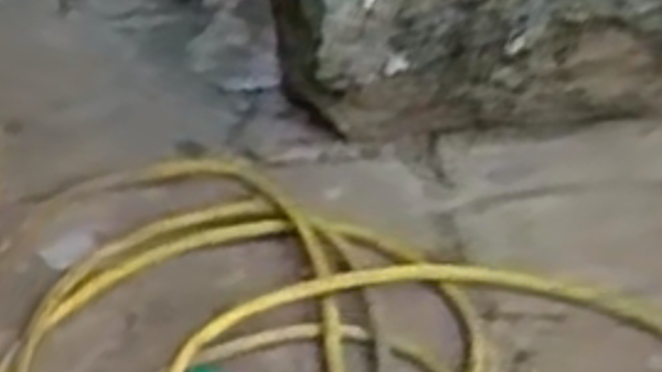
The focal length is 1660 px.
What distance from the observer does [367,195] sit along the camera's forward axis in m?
1.09

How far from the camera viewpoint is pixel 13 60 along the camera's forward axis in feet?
4.22

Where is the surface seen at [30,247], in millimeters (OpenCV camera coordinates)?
(-193, 40, 1062)

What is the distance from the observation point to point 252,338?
38.17 inches

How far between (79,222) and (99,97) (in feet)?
0.58

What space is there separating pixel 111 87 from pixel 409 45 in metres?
0.27

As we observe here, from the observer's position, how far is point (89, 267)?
104.5 centimetres

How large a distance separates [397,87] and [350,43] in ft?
0.14

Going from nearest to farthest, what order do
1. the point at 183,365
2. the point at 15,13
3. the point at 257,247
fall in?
1. the point at 183,365
2. the point at 257,247
3. the point at 15,13

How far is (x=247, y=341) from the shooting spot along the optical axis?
38.06 inches

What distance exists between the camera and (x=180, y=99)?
120.4 centimetres

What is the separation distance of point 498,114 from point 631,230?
0.418ft

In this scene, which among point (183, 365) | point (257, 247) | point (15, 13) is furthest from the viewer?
point (15, 13)

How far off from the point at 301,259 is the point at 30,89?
30.8 centimetres

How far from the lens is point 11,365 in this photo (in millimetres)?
963

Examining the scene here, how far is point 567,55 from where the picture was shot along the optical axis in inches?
43.49

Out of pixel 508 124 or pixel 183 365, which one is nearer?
pixel 183 365

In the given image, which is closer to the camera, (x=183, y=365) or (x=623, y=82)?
(x=183, y=365)

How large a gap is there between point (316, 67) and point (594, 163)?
192 mm

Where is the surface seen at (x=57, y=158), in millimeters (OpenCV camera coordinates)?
(-192, -19, 1159)

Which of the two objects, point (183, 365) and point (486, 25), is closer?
point (183, 365)

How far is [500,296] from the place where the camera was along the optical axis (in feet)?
3.29

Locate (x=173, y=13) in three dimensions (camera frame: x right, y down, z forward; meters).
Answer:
(-0.122, -0.134, 1.290)
